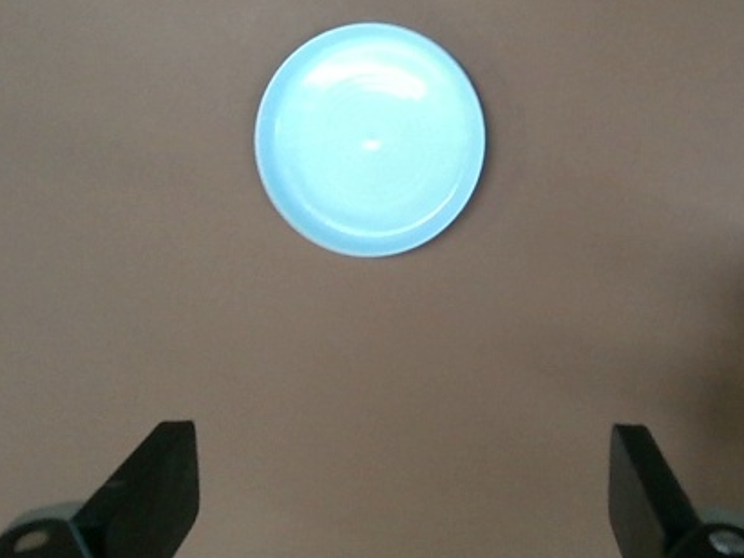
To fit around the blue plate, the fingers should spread 7.3 in.
